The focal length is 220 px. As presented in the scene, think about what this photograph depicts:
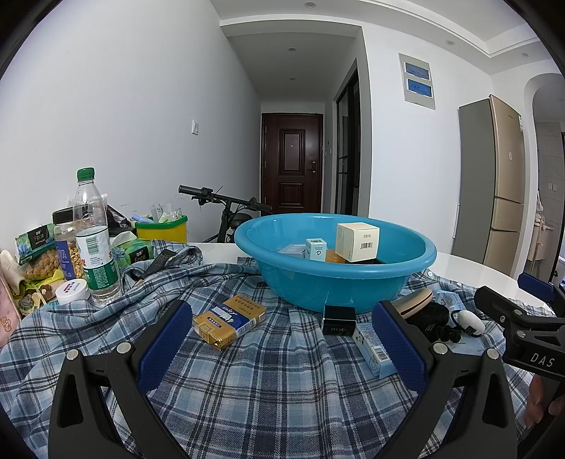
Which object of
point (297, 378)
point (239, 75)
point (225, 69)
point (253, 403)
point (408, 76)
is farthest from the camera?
point (239, 75)

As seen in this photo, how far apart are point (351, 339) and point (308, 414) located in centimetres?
12.0

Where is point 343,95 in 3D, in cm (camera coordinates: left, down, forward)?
(-86.8, -201.6, 250.2)

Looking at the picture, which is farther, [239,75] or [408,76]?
[239,75]

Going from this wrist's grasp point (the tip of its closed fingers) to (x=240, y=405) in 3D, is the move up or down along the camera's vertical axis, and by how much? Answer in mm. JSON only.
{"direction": "down", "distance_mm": 115}

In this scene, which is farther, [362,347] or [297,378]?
[362,347]

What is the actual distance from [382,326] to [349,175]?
263.9cm

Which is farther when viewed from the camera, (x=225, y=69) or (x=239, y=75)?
(x=239, y=75)

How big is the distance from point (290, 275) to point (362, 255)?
161 mm

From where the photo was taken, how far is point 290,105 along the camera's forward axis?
3.752m

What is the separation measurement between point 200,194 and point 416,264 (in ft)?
2.844

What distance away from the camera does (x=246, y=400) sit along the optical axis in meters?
0.155

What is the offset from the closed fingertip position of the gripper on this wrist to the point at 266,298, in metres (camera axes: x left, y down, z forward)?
(0.025, 0.062, 0.210)

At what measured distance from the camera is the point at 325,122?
362.0 cm

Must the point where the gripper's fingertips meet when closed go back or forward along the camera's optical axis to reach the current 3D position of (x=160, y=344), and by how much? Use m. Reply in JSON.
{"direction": "back", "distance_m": 0.057}

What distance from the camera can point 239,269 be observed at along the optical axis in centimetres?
37.9

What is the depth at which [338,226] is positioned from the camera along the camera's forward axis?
0.390m

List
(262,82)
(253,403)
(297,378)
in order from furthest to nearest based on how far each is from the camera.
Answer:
(262,82) > (297,378) > (253,403)

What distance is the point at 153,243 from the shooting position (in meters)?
0.430

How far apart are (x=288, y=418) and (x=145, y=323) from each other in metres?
0.197

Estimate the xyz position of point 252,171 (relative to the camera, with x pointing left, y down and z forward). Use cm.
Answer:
(48.4, -109.0, 340.2)

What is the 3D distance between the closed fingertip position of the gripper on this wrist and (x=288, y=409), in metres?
0.118

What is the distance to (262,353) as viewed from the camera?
0.220 metres

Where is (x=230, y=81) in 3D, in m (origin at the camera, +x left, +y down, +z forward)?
(0.542, -1.646, 1.799)

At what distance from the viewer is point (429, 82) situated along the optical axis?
119.2 centimetres

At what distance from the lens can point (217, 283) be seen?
334 mm

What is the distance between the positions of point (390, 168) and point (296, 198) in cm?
289.2
